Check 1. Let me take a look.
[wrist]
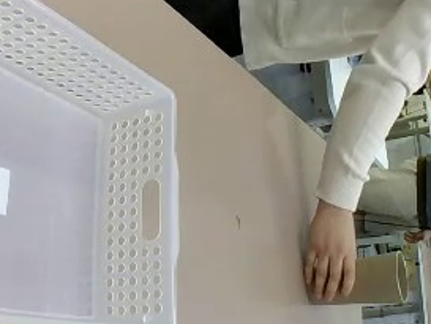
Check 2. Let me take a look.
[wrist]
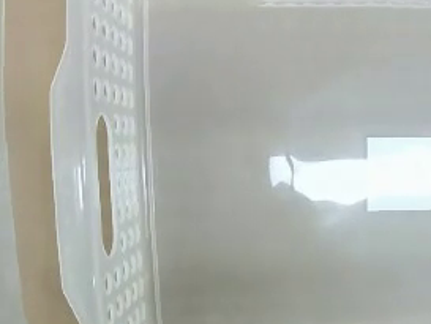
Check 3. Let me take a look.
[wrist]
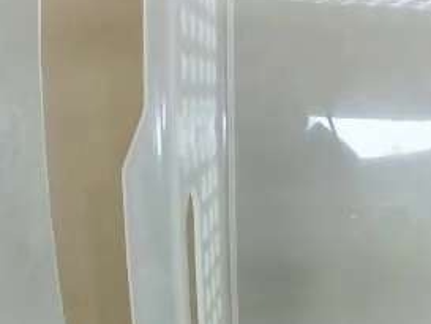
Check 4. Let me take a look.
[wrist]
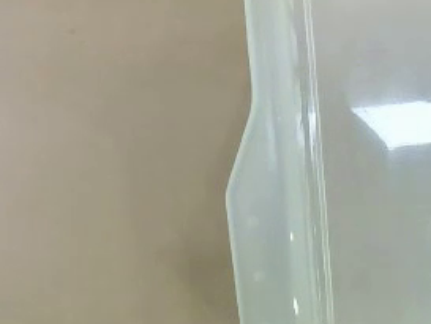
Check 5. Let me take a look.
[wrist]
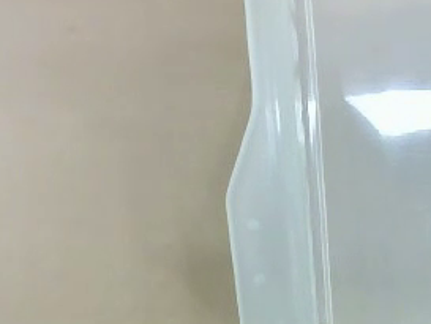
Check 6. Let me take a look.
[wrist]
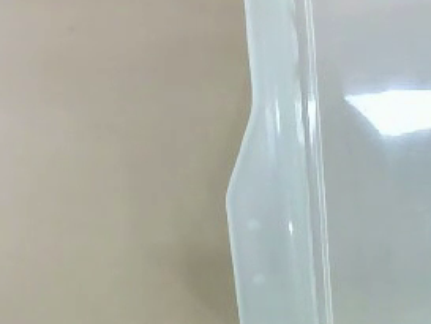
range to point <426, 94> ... 17.8 cm.
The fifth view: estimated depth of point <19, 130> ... 20.7 cm.
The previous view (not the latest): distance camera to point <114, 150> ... 20.3 cm.
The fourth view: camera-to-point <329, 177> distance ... 19.3 cm.
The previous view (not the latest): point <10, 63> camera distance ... 20.2 cm.
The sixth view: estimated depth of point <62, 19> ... 19.5 cm.
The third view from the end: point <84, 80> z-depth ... 20.0 cm.
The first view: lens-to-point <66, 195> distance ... 46.6 cm.
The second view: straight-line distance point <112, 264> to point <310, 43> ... 13.3 cm.
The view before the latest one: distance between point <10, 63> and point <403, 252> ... 15.8 cm.
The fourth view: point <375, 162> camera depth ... 19.0 cm.
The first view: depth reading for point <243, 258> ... 71.5 cm.
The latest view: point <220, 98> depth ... 19.2 cm.
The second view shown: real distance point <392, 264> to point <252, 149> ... 8.7 cm.
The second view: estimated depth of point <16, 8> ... 26.7 cm.
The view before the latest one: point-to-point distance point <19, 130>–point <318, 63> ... 11.1 cm.
